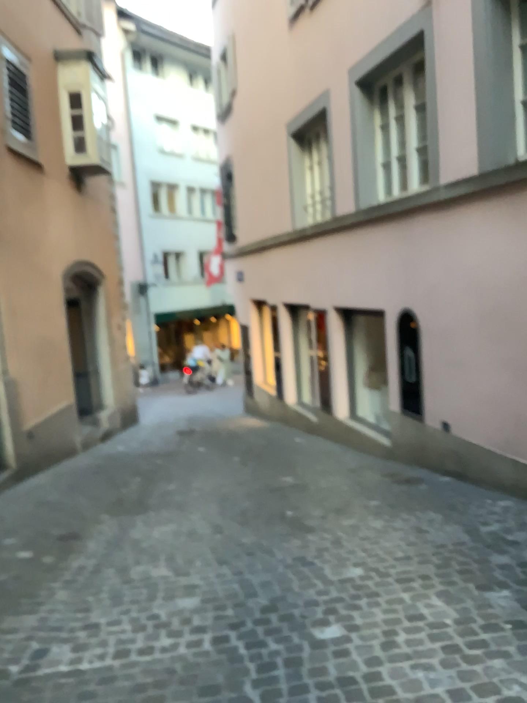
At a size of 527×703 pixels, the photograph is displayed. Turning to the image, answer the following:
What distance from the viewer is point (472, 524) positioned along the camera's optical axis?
388 centimetres

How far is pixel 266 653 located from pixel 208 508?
8.10ft

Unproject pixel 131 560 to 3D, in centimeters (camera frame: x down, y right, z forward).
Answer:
(142, -85, 389)

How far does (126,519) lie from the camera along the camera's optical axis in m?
4.83

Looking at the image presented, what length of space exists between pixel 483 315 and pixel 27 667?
3792 mm

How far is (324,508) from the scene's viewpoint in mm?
4621

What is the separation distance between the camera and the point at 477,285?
4.61 m

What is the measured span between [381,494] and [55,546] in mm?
2539

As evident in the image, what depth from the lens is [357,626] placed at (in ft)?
8.70

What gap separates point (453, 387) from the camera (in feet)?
16.2

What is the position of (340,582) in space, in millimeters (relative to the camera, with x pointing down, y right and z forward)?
(1269, 416, 3164)

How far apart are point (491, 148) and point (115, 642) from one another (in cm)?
400

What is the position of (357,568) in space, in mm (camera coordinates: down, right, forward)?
(1257, 529, 3326)

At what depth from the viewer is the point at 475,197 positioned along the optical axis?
447 centimetres

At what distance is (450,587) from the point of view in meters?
2.93

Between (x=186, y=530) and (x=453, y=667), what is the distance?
8.26 feet

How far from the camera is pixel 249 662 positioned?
8.10 ft
